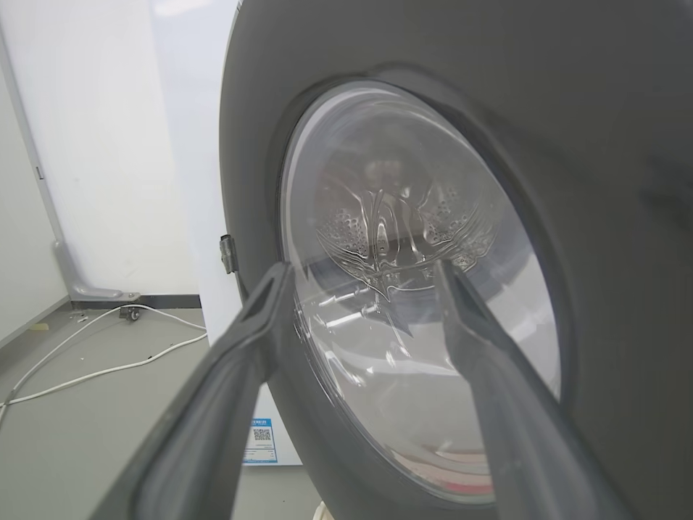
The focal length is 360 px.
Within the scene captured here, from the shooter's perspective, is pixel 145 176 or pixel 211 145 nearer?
pixel 211 145

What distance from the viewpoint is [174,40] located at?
38.0 centimetres

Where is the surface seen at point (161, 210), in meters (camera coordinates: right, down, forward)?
(-0.548, -0.147, 1.083)

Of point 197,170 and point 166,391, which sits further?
point 166,391

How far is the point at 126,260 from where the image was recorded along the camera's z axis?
1155 millimetres

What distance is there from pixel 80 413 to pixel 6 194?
2.006 feet

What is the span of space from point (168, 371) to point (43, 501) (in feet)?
1.143

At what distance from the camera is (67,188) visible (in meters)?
1.065

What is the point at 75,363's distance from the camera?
3.234 ft

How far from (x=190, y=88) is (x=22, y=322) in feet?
3.345

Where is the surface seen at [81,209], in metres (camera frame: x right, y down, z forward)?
(-0.788, -0.150, 1.090)

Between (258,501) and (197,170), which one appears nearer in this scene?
(197,170)

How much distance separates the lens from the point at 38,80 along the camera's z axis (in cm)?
94.3

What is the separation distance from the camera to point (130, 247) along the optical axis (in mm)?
1135

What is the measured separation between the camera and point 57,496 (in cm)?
64.9

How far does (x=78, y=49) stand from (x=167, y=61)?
0.782 metres

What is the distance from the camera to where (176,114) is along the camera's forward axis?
0.411 metres
